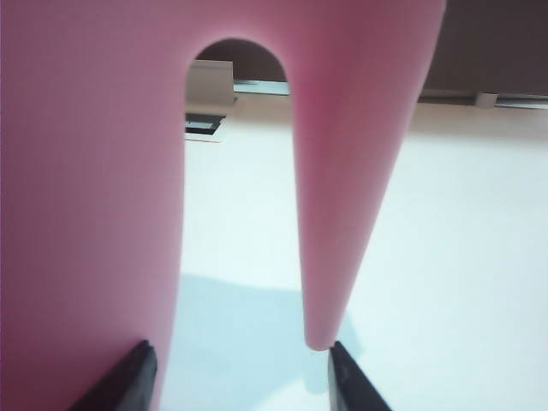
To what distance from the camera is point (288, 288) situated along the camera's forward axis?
0.251 metres

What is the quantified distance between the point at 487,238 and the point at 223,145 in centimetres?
26.4

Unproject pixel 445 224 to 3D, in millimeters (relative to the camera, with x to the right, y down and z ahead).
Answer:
(131, 16, 307)

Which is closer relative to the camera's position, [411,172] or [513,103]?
[411,172]

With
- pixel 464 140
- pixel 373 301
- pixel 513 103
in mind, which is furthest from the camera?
pixel 513 103

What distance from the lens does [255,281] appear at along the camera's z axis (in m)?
0.256

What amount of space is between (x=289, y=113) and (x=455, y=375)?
1.198 ft

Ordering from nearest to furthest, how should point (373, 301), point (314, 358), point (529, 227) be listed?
point (314, 358) → point (373, 301) → point (529, 227)

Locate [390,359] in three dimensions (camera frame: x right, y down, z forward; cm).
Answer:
(6.0, 8.3, 21.0)

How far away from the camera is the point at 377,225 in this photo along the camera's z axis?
306mm

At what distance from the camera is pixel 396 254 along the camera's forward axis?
278 millimetres

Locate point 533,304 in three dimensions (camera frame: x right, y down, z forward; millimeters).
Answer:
(158, 62, 242)

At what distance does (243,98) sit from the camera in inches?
21.27

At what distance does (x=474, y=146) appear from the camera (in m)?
0.417

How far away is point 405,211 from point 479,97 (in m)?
0.283

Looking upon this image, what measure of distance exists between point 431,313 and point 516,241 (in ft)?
0.357

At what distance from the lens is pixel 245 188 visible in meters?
0.348

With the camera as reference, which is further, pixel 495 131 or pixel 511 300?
pixel 495 131

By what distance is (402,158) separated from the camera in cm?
39.5

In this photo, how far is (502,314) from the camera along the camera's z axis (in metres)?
0.235

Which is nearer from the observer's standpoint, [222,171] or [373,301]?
[373,301]

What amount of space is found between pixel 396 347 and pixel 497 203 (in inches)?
7.24

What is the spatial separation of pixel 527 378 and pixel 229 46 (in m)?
0.475
